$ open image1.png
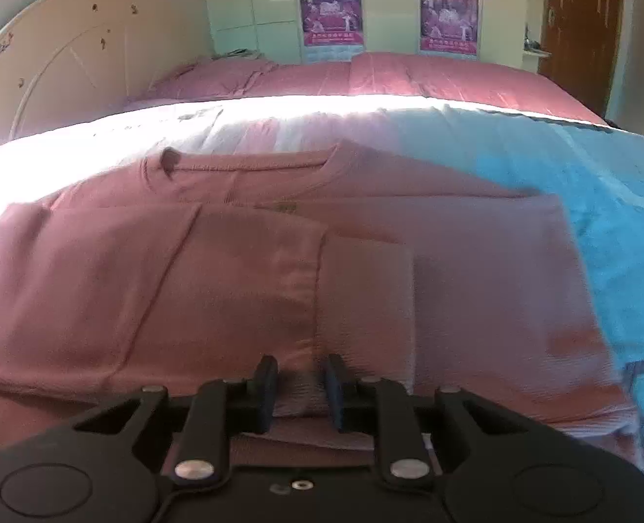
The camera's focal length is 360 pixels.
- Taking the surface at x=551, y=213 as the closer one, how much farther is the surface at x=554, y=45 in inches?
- 76.9 inches.
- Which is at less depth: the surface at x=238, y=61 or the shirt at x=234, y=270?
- The shirt at x=234, y=270.
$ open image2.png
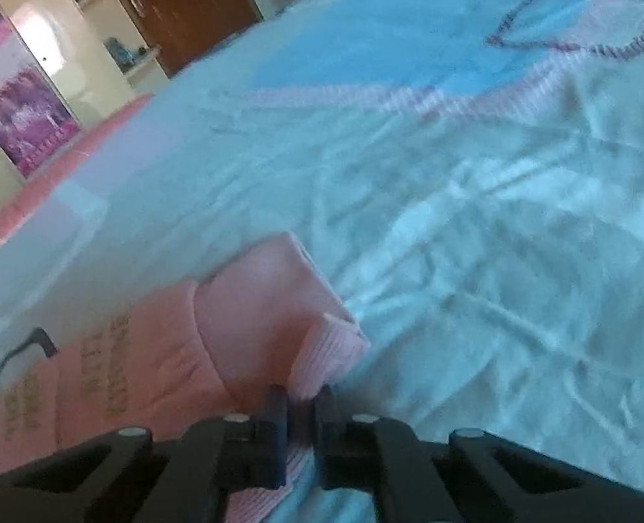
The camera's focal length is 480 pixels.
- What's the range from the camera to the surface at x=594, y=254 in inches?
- 4.7 inches.
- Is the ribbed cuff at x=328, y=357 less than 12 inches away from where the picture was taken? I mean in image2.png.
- Yes.
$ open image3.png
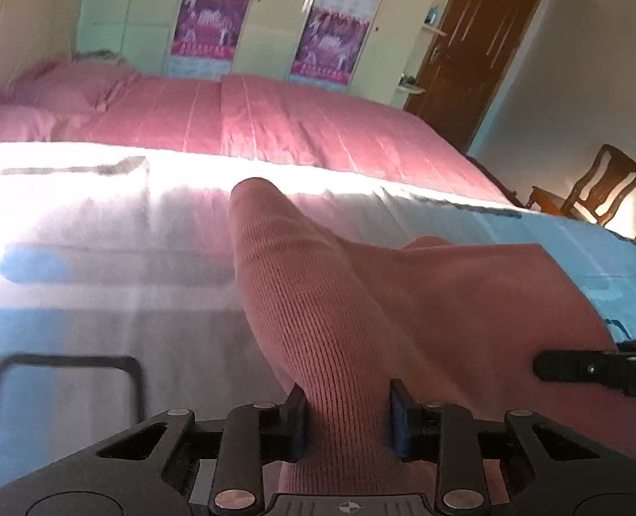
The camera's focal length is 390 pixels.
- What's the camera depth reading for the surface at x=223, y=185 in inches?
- 15.4 inches.
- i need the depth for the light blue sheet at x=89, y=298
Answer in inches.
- 9.0 inches.
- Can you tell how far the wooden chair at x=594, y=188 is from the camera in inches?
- 88.0 inches.
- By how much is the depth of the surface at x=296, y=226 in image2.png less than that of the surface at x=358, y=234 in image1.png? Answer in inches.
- 1.7 inches.
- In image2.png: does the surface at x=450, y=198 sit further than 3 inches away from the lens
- Yes.
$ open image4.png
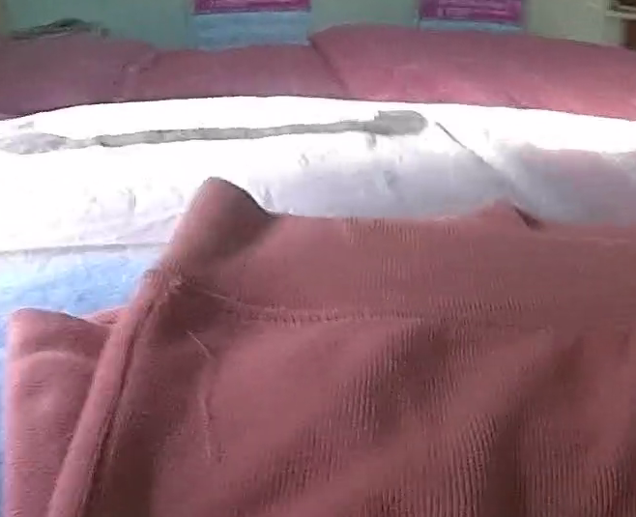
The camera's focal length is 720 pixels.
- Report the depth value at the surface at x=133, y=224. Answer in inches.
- 10.6 inches.
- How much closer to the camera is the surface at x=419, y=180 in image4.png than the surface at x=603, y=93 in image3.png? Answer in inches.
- 72.4 inches.
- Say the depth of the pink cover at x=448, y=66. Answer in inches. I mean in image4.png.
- 56.1 inches.
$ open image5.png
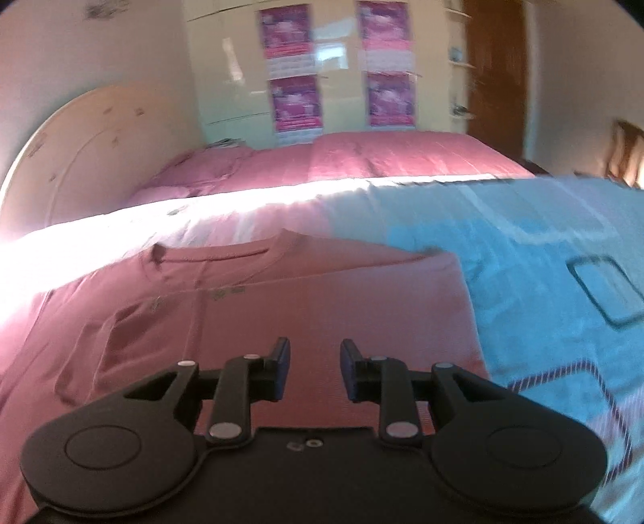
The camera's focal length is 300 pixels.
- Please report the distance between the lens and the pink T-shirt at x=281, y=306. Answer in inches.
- 10.0 inches.
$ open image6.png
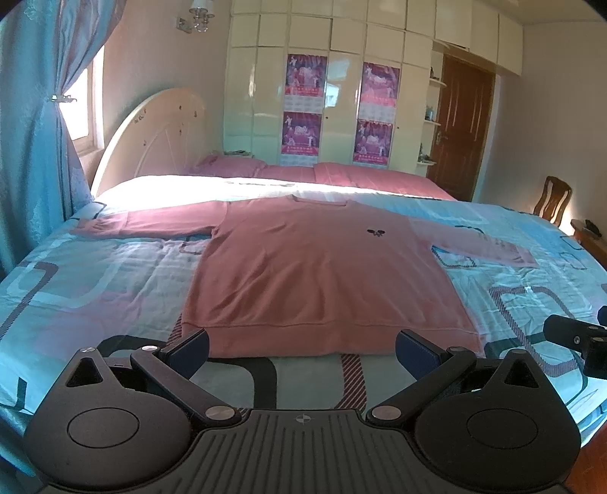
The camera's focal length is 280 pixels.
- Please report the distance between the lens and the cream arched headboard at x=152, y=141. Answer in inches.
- 49.8 inches.
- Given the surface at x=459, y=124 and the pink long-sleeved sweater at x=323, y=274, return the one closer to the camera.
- The pink long-sleeved sweater at x=323, y=274.
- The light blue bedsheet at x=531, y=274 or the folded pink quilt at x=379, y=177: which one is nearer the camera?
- The light blue bedsheet.
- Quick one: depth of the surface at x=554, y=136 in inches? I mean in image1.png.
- 13.2 inches.
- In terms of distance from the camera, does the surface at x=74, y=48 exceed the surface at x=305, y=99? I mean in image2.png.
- Yes.
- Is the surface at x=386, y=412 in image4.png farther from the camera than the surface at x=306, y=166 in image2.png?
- No.
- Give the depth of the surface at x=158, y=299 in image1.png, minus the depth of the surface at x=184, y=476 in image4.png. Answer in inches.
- 1.0 inches.
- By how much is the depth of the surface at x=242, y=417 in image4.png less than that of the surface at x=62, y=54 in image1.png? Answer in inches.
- 27.0 inches.
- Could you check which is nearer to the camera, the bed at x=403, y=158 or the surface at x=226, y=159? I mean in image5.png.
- The bed at x=403, y=158.
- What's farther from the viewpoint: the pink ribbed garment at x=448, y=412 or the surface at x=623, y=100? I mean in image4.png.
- The surface at x=623, y=100.
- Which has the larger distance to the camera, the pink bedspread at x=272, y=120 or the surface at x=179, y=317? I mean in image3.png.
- The pink bedspread at x=272, y=120.
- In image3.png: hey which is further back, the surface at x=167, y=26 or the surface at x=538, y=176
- The surface at x=538, y=176.
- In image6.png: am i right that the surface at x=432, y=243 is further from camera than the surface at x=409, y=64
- No.
